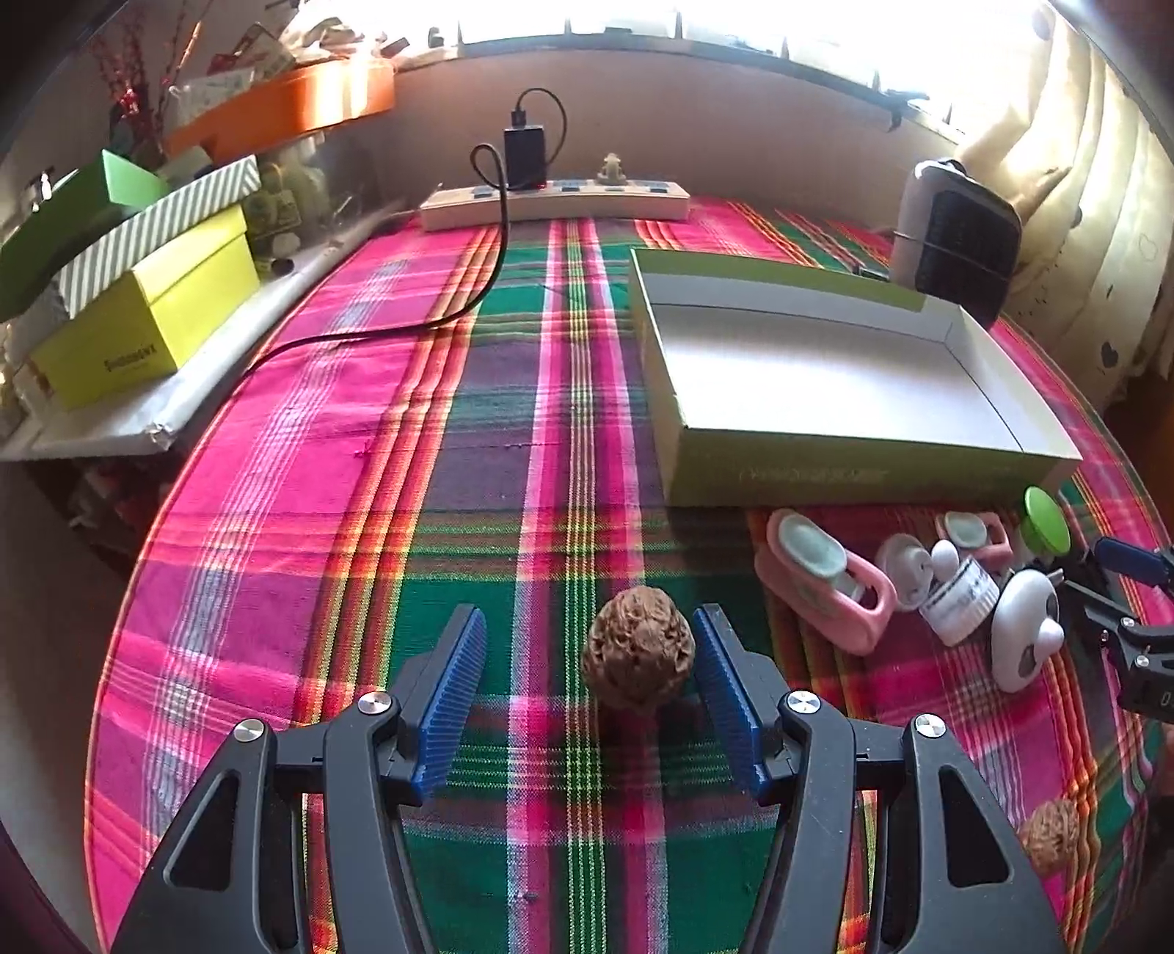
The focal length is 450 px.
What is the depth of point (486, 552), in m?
0.139
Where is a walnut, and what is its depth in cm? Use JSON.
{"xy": [639, 650], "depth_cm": 9.3}
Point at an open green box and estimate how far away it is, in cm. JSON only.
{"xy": [844, 470], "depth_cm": 13.5}
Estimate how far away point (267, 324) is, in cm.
26.3
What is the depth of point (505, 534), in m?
0.144
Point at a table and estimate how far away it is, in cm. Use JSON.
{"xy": [331, 514], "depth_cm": 14.8}
